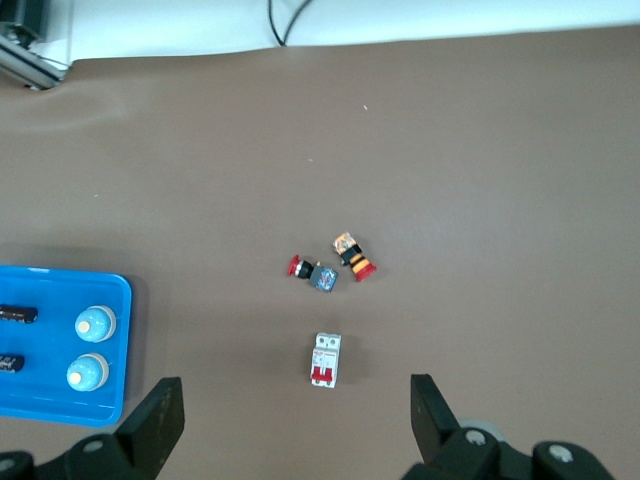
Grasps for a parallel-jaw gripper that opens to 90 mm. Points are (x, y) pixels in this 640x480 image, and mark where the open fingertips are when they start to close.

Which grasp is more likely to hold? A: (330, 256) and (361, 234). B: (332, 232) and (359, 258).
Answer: A

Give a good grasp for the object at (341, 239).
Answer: [[340, 267], [366, 246]]

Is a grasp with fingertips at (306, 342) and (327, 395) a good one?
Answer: Yes

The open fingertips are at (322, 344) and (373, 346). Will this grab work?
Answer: No

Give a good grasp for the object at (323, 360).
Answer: [[308, 356], [345, 360]]

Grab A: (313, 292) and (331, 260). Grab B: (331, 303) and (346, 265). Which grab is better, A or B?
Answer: A

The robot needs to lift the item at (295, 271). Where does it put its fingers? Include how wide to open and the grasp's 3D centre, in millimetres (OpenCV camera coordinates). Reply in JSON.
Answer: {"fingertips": [[308, 287], [321, 257]], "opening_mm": 53, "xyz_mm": [-12, 52, 642]}

